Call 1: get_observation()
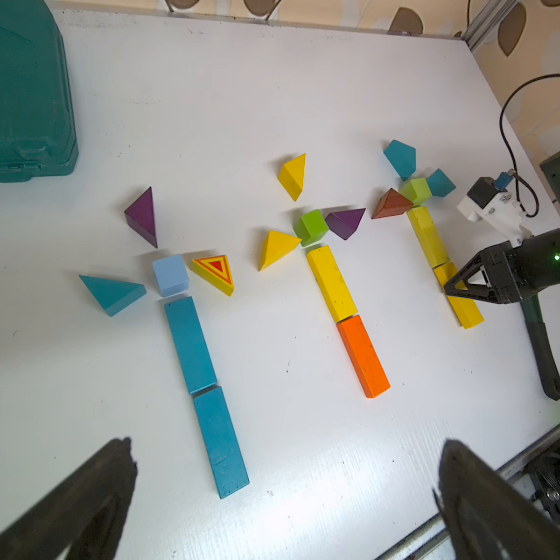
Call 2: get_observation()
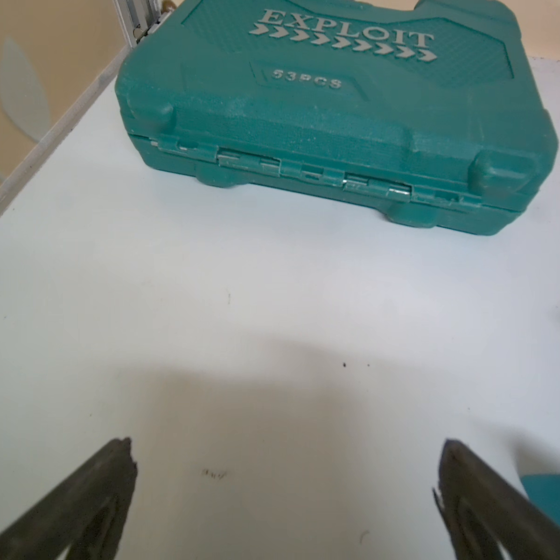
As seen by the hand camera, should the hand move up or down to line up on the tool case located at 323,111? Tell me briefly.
Up in the wrist-cam view.

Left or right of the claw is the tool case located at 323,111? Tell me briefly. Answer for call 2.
Going by the photo, right.

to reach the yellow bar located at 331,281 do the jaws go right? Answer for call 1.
Yes.

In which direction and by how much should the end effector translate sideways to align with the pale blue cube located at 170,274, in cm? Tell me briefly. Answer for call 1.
Just about 11.8 centimetres left.

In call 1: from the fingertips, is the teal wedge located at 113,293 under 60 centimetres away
Yes.

